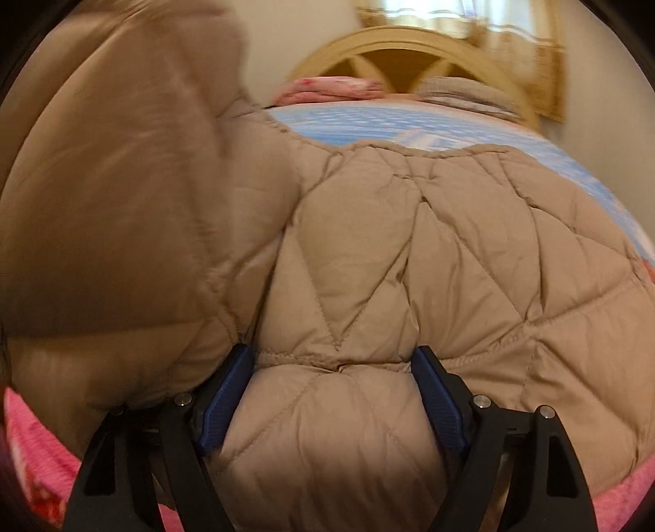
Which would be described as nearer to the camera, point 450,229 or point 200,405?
point 200,405

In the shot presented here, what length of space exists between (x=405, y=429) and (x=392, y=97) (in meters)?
1.58

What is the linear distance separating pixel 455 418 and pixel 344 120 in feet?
2.48

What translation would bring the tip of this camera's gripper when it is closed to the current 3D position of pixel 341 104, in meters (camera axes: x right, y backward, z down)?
(0.047, -0.814, -0.849)

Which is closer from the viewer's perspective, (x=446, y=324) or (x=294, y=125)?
(x=446, y=324)

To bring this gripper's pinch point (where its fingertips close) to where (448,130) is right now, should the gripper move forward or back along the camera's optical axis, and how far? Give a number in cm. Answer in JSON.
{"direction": "forward", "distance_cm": 41.6}

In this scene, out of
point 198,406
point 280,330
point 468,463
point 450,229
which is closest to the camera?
point 468,463

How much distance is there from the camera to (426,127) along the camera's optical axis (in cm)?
55.9

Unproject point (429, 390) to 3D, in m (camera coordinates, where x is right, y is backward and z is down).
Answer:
(0.037, -0.083, 0.041)

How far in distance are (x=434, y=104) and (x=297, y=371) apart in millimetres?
1429

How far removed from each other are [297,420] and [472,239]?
0.428 ft

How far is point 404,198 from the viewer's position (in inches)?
5.63

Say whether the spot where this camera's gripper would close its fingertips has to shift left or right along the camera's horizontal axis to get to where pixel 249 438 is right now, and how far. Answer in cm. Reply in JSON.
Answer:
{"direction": "left", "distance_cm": 2.8}

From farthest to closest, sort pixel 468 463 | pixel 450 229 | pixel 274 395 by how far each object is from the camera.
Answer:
pixel 450 229
pixel 274 395
pixel 468 463

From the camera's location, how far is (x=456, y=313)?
11.0 centimetres

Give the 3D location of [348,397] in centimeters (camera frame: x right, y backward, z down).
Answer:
(0.7, -8.7, 4.3)

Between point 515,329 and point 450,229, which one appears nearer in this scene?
point 515,329

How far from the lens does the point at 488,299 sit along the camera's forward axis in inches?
4.27

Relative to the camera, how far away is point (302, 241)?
128 millimetres

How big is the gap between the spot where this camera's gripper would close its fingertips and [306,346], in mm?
29

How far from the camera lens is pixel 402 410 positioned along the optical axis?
0.08m

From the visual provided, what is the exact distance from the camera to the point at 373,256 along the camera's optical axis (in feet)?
0.40

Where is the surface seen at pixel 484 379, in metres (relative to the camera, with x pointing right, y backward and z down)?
(0.070, -0.092, 0.045)

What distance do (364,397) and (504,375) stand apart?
0.07m

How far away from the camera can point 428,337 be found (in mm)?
110

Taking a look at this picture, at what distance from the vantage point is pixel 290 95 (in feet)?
3.58

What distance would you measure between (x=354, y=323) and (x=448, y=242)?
2.78 inches
